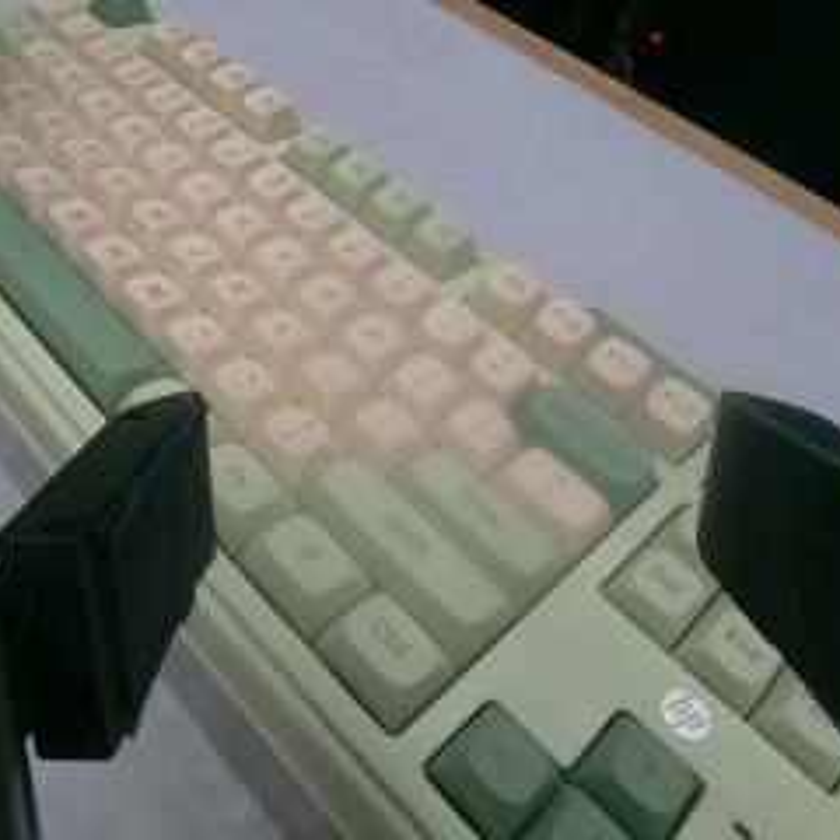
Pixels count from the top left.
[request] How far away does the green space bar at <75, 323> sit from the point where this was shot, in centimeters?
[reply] 18.2 cm or so.
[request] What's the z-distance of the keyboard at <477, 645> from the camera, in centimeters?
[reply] About 15.0 cm.
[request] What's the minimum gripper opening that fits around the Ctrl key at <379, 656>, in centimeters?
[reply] Best guess: 2.1 cm.
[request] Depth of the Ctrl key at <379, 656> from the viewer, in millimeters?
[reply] Estimated at 141 mm.
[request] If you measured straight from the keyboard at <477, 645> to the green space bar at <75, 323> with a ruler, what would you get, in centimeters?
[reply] I'd say 11.9 cm.
